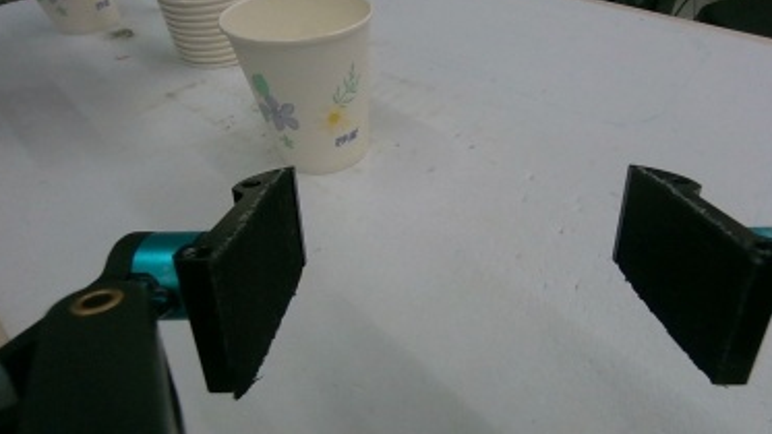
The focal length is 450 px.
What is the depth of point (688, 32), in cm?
38.9
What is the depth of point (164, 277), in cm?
8.0
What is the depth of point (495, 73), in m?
0.337
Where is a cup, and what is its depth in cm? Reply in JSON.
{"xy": [294, 27], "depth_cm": 24.2}
